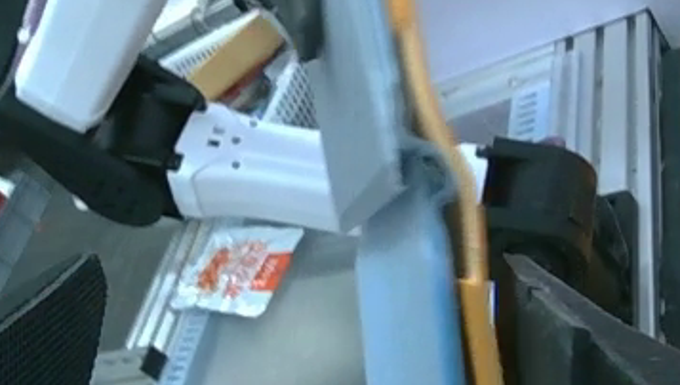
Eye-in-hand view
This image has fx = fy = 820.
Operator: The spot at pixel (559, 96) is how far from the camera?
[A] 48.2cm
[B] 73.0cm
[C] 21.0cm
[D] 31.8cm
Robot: B
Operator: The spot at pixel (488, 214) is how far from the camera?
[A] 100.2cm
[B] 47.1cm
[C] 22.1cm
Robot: B
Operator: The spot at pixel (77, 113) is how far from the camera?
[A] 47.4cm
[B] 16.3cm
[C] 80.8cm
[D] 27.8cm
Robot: A
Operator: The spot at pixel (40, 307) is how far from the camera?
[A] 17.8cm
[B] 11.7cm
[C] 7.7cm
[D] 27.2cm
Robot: B
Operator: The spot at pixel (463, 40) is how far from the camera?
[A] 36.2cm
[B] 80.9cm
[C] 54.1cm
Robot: B
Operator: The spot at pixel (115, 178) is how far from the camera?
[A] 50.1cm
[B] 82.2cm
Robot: A
